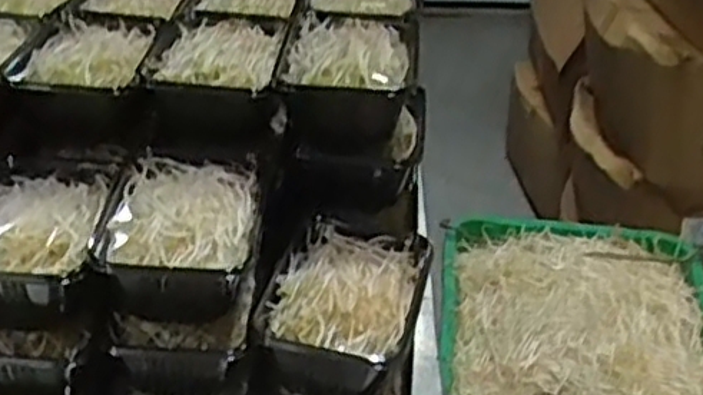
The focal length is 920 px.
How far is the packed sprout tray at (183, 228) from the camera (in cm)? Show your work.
Endpoints: (94, 244), (258, 244)
Actual size ≈ 13.1 cm
Size in pixels = 258 − 94 = 164 px
Distance from the camera = focal length × actual size ÷ size in pixels = 920 × 13.1 ÷ 164 = 73.5 cm
